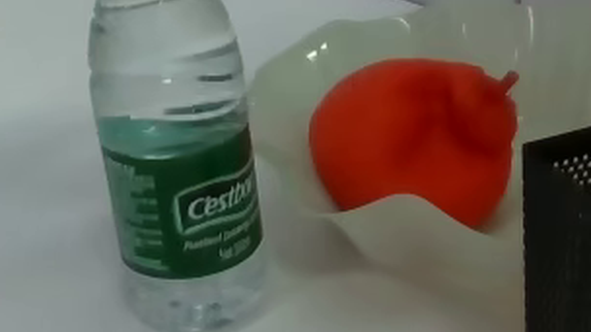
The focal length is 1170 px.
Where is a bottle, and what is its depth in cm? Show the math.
Position in the image: (166, 61)
Opposite edges: (95, 114), (246, 96)
Size in the image = √((246 − 95)² + (114 − 96)²) = 152 px
Real size ≈ 5.8 cm
Distance from the camera = focal length × real size ÷ size in the image = 1170 × 5.8 ÷ 152 = 44.6 cm
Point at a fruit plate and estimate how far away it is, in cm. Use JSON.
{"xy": [590, 63], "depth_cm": 57.2}
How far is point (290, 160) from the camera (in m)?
0.521
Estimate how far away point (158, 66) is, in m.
0.432
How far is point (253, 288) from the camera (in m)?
0.480
